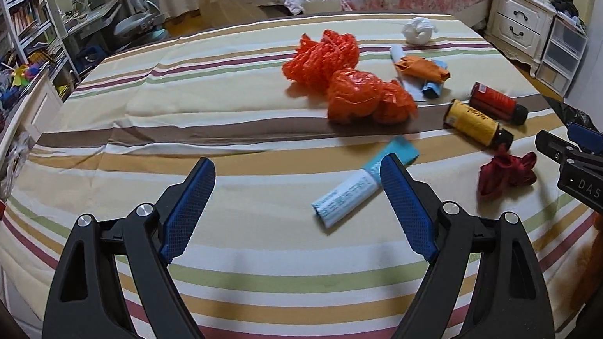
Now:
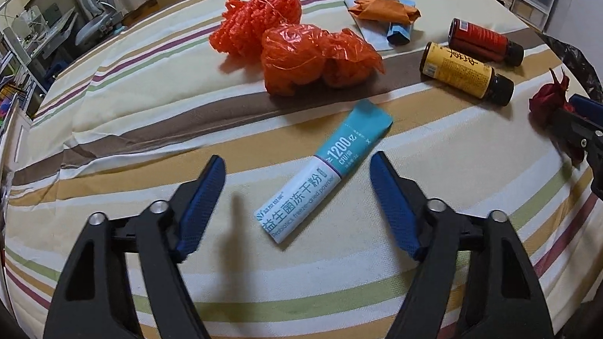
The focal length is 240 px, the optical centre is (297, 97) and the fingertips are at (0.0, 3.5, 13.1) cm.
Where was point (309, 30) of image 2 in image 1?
[370, 77]
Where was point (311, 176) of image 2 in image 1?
[358, 182]
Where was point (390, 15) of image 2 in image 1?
[427, 74]
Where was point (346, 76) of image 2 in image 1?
[390, 116]
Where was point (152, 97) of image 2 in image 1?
[217, 103]
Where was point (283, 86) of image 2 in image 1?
[344, 115]
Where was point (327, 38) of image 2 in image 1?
[382, 85]
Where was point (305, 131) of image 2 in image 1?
[354, 151]
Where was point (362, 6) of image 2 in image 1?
[406, 63]
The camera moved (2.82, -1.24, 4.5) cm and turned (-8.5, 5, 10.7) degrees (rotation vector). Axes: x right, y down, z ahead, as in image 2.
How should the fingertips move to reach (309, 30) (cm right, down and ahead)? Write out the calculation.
Same point in image 1: (370, 77)
Lens distortion: too large to triangulate
Depth by eye ≈ 13.7 cm
Right of the camera = (x - centre x) · depth / focal length = (309 - 297) · 13.7 / 240 = 0.7 cm
Down from the camera = (y - centre y) · depth / focal length = (30 - 97) · 13.7 / 240 = -3.8 cm
Offset = (right, down, depth) - fingertips = (0.7, -3.8, 13.7) - (0.0, 3.5, 13.1) = (0.7, -7.3, 0.6) cm
Would closing now pinch that exact spot? no
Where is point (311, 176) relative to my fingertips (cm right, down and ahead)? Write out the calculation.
Same point in image 1: (358, 182)
Lens distortion: small
Without the rotation = (358, 182) rotated by (8.5, -5, -10.7) degrees = (345, 133)
Shift in y = 133 - 176 = -43 px
Pixels from centre = 133 - 97 = 36 px
Depth = (focal length · move down - pixels from centre · move ahead) / shift = (240 · (-1.24) - 36 · 4.5) / (-43) = (-297.6 - 162) / (-43) = -459.6 / (-43) = 10.7 cm
Right of the camera ≈ 0.7 cm
Down from the camera ≈ 3.7 cm
Offset = (right, down, depth) - fingertips = (0.7, 3.7, 10.7) - (0.0, 3.5, 13.1) = (0.7, 0.2, -2.4) cm
Would closing now pinch that exact spot? yes
